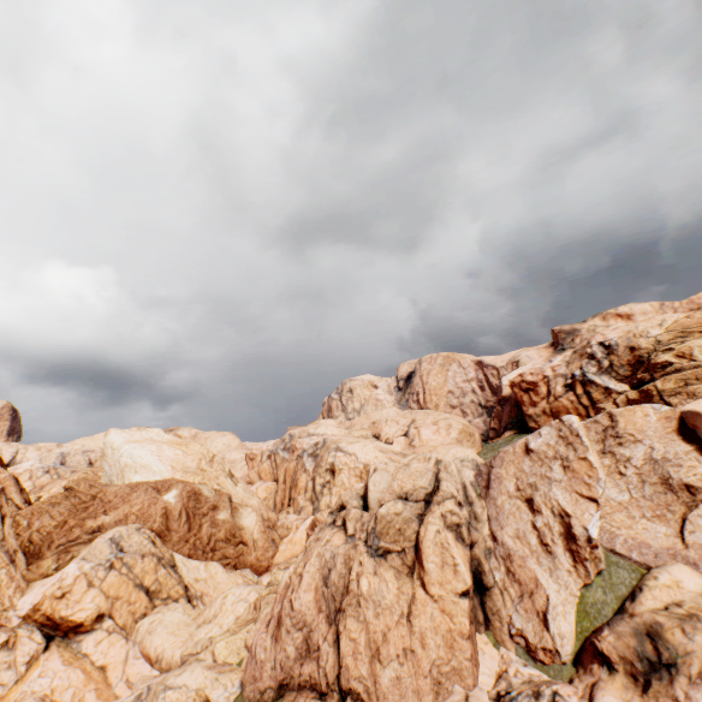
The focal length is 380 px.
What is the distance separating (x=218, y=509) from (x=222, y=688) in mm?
25795

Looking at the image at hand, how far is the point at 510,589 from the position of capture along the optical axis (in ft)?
49.0

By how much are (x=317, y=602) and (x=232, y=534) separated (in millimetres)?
29778

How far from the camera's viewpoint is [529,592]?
1431 centimetres

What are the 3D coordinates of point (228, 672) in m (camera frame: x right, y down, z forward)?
(-6.22, 16.57, 20.10)

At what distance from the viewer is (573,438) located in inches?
630

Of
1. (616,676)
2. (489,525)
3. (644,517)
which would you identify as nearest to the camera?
(616,676)

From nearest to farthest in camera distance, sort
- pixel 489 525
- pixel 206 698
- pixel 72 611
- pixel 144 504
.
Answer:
pixel 489 525 → pixel 206 698 → pixel 72 611 → pixel 144 504

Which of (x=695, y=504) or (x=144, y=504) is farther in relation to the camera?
(x=144, y=504)

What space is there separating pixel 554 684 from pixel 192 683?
1712cm

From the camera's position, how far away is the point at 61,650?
1056 inches

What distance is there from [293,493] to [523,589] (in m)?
56.2

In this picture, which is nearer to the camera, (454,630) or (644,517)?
(454,630)

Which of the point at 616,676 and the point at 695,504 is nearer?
the point at 616,676

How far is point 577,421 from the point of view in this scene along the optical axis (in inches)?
652

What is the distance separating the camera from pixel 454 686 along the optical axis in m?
12.9

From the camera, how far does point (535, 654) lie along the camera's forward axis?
43.1ft

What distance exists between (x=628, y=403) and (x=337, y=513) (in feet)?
56.4

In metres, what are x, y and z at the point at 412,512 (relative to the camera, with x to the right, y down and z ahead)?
(2.85, 7.39, 17.44)

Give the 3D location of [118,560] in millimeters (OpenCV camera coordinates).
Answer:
(-18605, 16919, 31644)

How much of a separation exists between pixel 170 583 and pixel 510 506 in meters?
30.9

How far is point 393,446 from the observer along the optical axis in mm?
78573

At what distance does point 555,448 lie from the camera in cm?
1640
